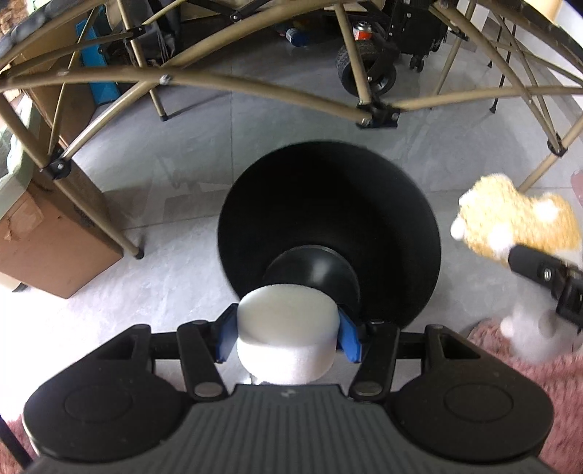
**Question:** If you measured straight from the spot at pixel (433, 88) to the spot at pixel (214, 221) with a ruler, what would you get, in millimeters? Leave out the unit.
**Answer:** 877

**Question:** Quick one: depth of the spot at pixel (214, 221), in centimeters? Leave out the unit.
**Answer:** 55.1

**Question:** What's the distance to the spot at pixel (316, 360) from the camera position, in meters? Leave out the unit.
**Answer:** 0.117

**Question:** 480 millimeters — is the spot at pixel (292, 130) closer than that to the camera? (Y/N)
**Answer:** N

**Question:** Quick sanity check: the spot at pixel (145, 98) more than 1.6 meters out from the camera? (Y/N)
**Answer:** N

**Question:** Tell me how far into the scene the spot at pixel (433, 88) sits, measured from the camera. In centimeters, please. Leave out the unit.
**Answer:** 76.8

